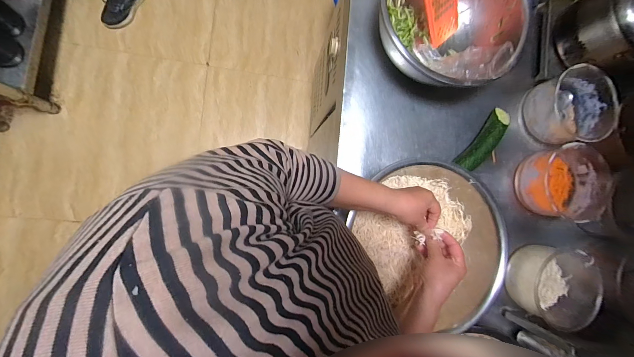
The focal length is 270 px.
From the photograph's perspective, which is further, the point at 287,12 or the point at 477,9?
the point at 287,12

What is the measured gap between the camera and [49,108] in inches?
46.52

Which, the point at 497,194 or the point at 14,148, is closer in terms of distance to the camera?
the point at 497,194

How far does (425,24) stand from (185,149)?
3.699 feet

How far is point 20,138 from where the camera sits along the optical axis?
3.902ft

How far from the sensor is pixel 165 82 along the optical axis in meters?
1.292

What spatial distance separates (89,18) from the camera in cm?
124.9

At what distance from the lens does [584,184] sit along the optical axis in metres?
0.659

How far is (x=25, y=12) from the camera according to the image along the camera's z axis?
42.10 inches

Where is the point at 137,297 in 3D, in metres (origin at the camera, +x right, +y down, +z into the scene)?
(-0.076, 0.050, 0.113)

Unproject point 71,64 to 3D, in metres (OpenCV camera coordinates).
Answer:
(-1.133, -0.523, 1.234)

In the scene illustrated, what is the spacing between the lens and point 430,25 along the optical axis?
628mm

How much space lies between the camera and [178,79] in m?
1.302

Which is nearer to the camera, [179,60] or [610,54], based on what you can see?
[610,54]

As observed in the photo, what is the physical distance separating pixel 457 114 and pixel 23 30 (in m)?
1.623

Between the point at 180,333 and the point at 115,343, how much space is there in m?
0.023

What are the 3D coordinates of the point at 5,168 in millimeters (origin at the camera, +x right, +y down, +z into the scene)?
(-1374, -45, 1179)

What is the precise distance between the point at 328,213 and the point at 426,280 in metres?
0.250

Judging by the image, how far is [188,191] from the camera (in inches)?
6.82

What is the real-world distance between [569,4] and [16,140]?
2.050 meters

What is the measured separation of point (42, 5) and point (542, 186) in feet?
6.124
